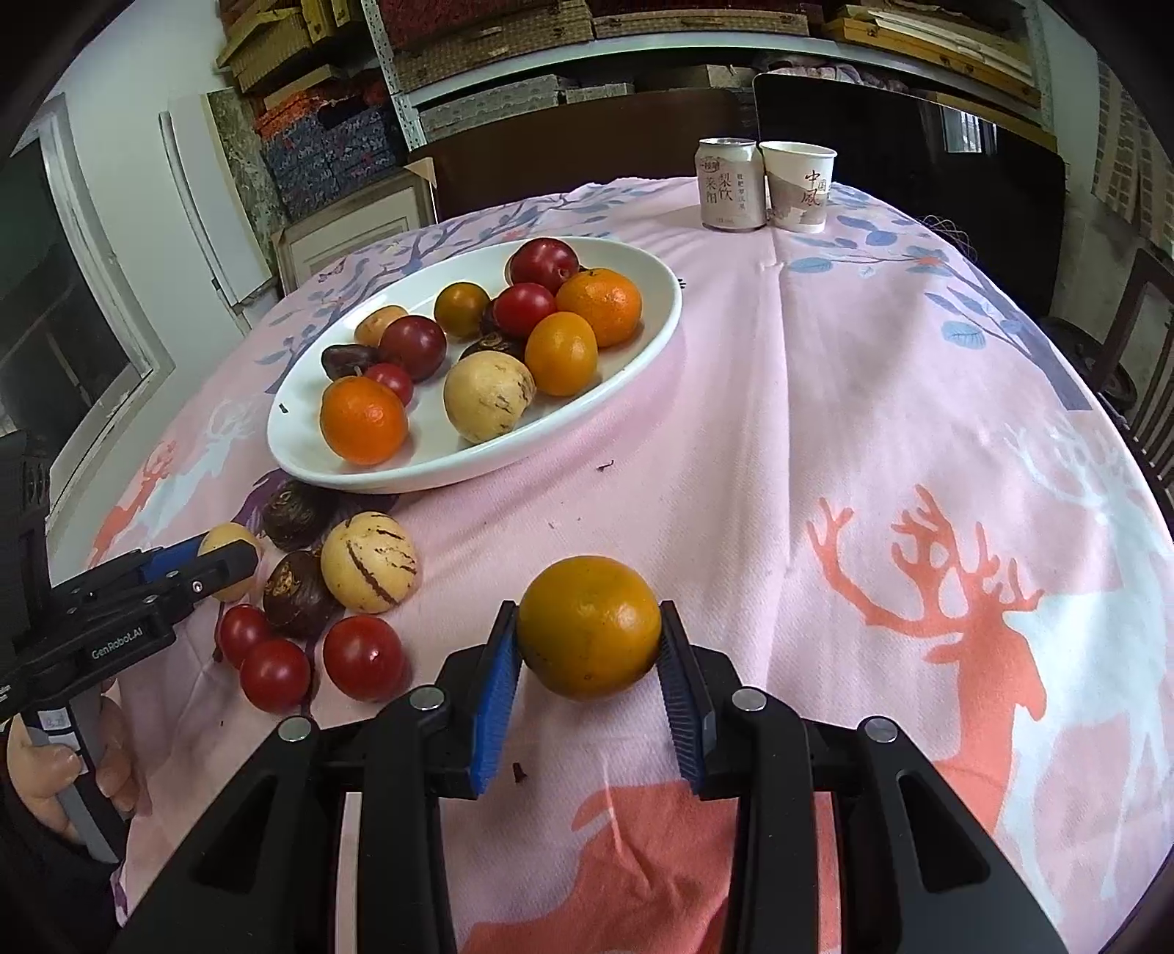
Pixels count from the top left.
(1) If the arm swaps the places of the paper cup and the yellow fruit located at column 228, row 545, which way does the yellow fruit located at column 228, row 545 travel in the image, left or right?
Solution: Right
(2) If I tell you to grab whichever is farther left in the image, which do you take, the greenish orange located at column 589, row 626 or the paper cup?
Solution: The greenish orange
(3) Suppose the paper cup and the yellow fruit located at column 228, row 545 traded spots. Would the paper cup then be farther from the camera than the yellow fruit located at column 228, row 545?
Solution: No
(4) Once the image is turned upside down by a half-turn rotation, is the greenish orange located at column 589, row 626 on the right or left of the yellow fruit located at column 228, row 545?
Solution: Left
